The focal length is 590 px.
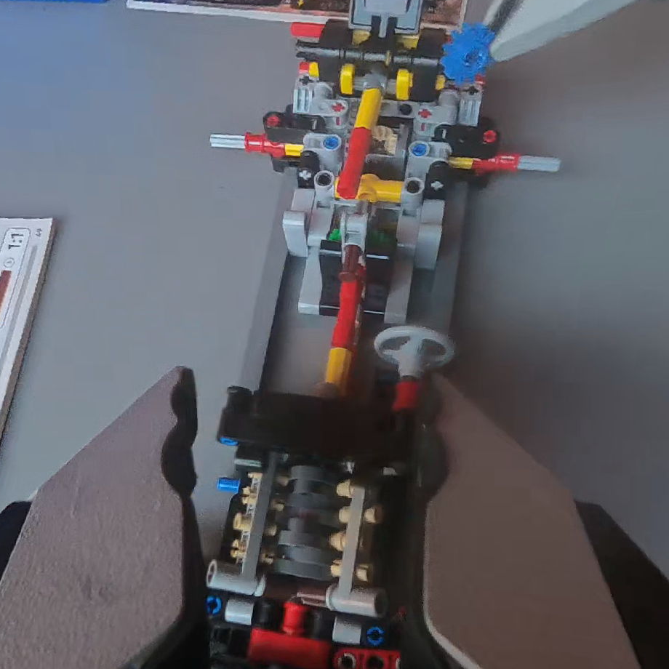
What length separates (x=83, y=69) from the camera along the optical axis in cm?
29.6

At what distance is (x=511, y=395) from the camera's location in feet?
0.696

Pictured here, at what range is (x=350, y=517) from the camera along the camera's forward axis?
0.161m

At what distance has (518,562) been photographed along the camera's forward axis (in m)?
0.078

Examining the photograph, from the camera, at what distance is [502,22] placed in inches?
6.60

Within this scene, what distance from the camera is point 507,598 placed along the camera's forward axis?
7.2 centimetres

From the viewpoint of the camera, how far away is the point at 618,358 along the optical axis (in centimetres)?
21.7

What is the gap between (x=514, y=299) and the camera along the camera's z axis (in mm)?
229

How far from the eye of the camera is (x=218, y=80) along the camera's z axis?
11.31 inches
